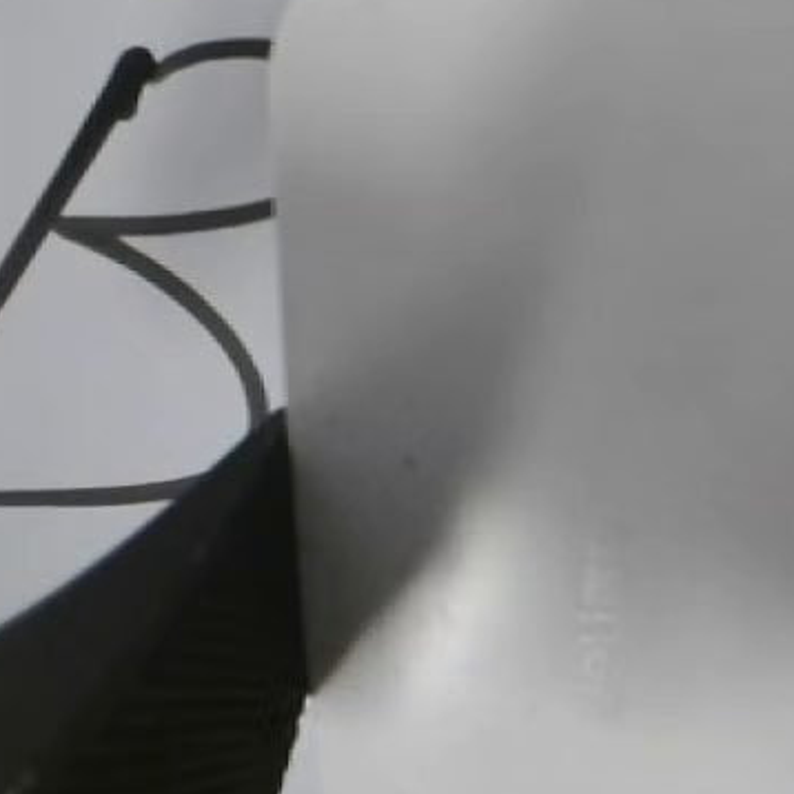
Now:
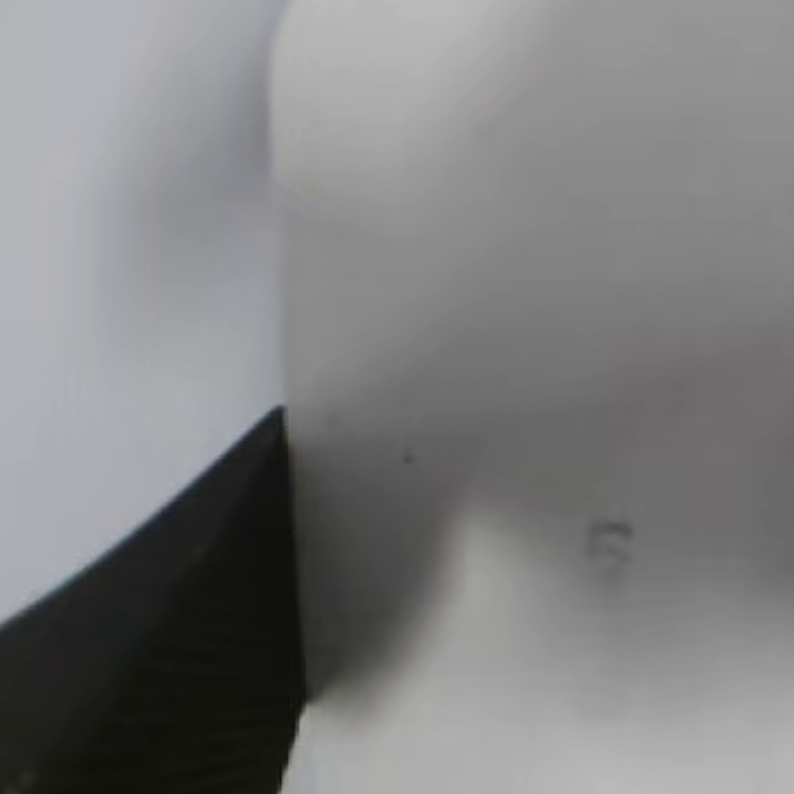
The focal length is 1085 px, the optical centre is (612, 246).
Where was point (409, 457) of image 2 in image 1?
moved
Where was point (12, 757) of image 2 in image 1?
on the gripper
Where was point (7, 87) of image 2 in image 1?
out of view
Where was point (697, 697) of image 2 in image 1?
hidden
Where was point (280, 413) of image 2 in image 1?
on the gripper
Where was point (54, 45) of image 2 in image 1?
out of view
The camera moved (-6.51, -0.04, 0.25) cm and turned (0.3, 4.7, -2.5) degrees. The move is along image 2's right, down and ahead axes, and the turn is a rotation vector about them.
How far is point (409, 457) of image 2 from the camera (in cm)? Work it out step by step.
In image 1: it moved, so can't triangulate
Depth: about 10.1 cm
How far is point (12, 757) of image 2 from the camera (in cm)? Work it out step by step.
In image 1: it moves with the camera, so can't triangulate
Depth: about 6.2 cm
